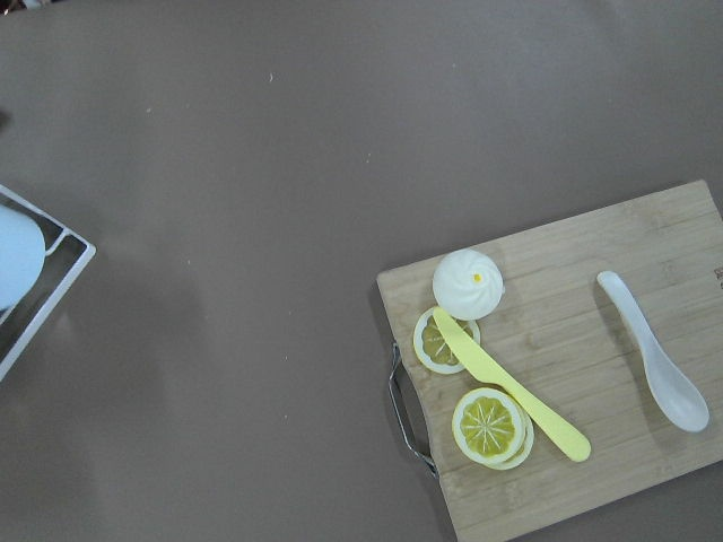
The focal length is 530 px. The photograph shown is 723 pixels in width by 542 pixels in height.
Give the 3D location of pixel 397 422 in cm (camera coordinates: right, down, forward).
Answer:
(3.0, 12.8, 45.2)

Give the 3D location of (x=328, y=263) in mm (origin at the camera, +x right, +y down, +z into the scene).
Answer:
(-32, -10, 503)

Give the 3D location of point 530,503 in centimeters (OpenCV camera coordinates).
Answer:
(13.3, 18.1, 41.5)

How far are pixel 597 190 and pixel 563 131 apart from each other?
69mm

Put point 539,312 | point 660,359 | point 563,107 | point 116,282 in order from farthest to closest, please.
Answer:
point 563,107, point 116,282, point 539,312, point 660,359

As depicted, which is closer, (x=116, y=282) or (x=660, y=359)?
(x=660, y=359)

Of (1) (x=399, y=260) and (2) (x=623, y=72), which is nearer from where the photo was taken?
(1) (x=399, y=260)

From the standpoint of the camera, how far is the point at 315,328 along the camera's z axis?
0.484 metres

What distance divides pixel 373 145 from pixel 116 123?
261mm

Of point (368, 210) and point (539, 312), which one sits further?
point (368, 210)

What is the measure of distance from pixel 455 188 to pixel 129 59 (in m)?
0.367

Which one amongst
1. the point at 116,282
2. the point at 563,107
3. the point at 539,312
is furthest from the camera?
the point at 563,107

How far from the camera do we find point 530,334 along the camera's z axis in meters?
0.458

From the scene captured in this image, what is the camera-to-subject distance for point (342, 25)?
563 mm

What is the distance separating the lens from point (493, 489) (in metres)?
0.418

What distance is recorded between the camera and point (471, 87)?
54.5 cm

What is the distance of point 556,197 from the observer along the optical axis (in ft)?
1.698

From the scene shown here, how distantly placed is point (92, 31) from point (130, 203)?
201 millimetres

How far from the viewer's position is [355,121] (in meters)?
0.536

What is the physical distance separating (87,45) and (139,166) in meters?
0.153

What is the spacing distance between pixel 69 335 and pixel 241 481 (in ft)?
0.673

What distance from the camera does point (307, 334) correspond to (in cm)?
48.2

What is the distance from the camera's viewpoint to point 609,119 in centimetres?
53.4
